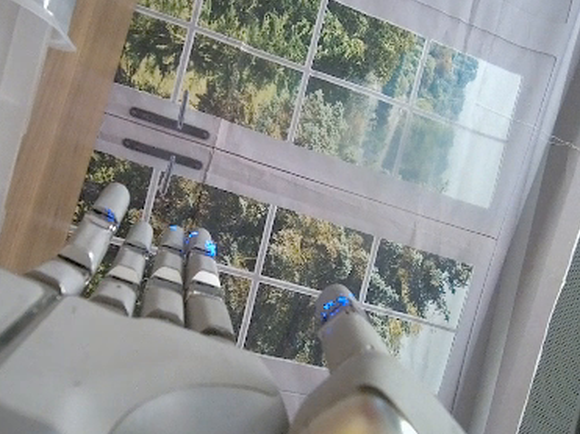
[request] What's the distance to the spot at (138, 202) from the camera position?
A. 95.9 centimeters
B. 50.6 centimeters
C. 181.5 centimeters
D. 343.7 centimeters
[reply] B. 50.6 centimeters
[request] Quick one: the spot at (438, 230) nearer the lens than the spot at (41, 231)?
A. No
B. Yes
[reply] A. No
[request] Please tell me whether the spot at (546, 145) or the spot at (269, 272) is farther from the camera.
A. the spot at (269, 272)
B. the spot at (546, 145)
[reply] B. the spot at (546, 145)
